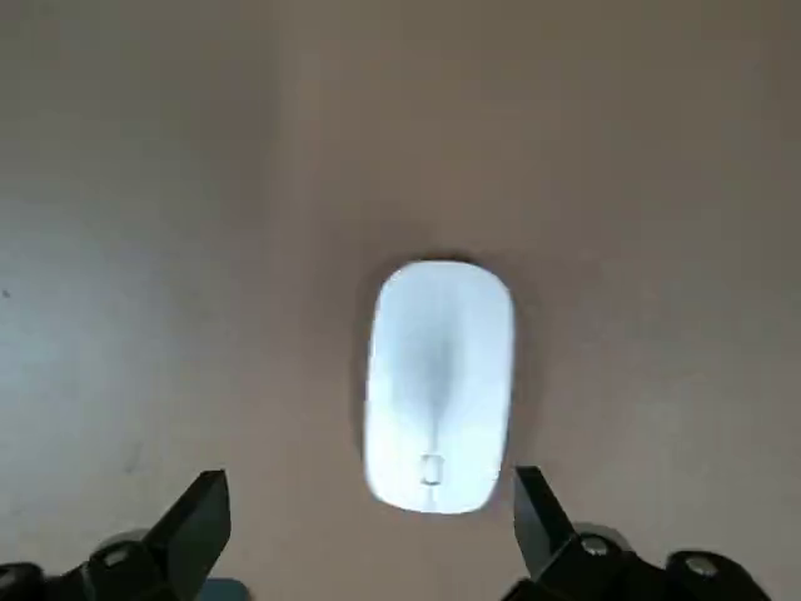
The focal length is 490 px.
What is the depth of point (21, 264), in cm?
23.1
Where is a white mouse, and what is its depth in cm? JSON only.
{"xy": [443, 324], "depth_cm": 21.1}
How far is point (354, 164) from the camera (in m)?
0.216
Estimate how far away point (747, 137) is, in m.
0.205
